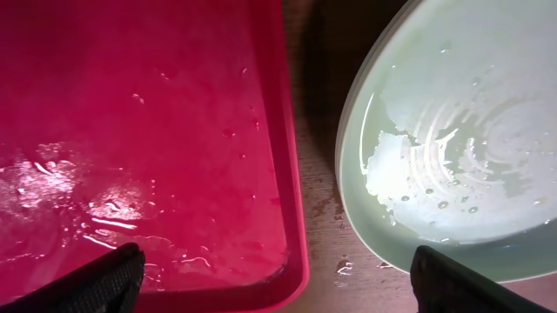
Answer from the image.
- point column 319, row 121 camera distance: 152 mm.
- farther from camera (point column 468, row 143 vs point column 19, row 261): Point column 19, row 261.
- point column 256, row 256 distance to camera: 201 mm.
